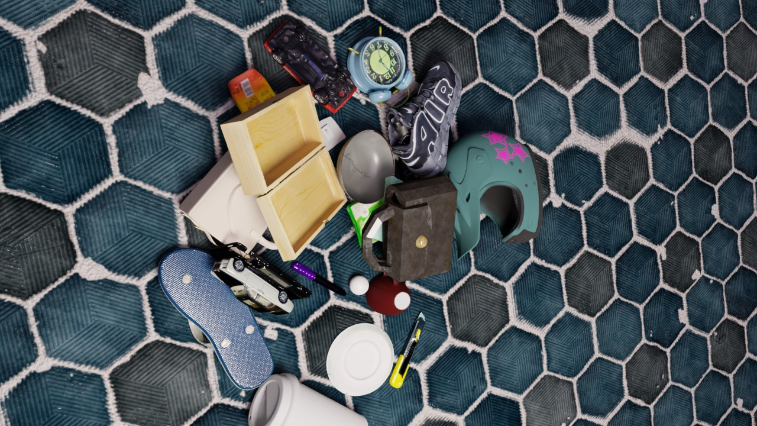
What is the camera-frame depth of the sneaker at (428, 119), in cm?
110.4
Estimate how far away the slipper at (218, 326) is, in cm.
100.6
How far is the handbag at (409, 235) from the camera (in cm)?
105.3
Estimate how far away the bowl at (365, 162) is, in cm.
109.9
